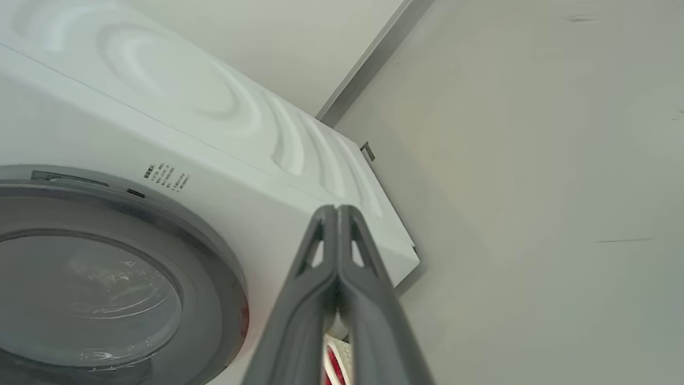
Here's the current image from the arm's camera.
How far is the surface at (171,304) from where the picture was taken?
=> 0.558 meters
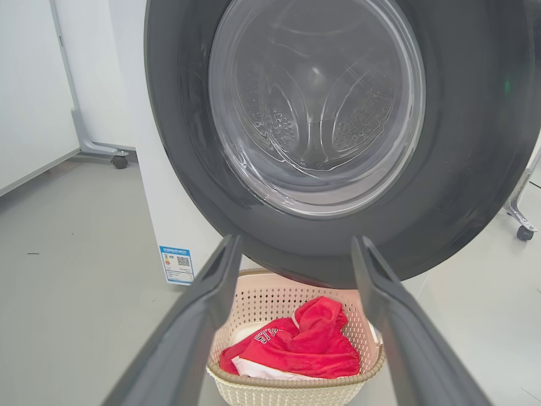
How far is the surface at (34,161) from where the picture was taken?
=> 0.959 meters
